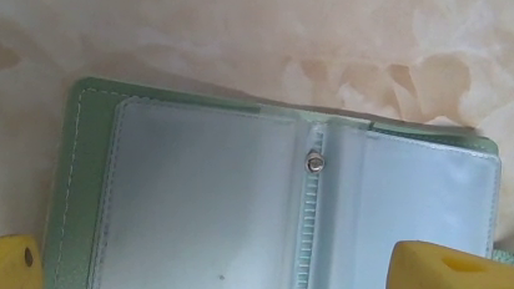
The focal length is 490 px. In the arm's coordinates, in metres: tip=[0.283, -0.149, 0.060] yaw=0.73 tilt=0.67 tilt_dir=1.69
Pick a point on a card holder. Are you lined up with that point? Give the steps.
Card holder: at (196, 243)
Spot straight below the gripper: (148, 221)
Gap right in the picture ≈ 0.015 m
Gap up in the picture ≈ -0.008 m
Picture right, in the arm's axes = (cos(yaw), sin(yaw)) = (cos(0.73), sin(0.73)) = (0.745, 0.667)
Picture up, in the arm's axes = (-sin(yaw), cos(yaw)) = (-0.667, 0.745)
Move = gap right × picture right + gap up × picture up = 0.015 × (0.745, 0.667) + (-0.008) × (-0.667, 0.745) = (0.017, 0.004) m
Target = tip + move = (0.283, -0.149) + (0.017, 0.004) = (0.300, -0.145) m
Distance to move = √(0.017² + 0.004²) = 0.017 m
Lined up (within 0.02 m)? 0.017 < 0.02, so yes
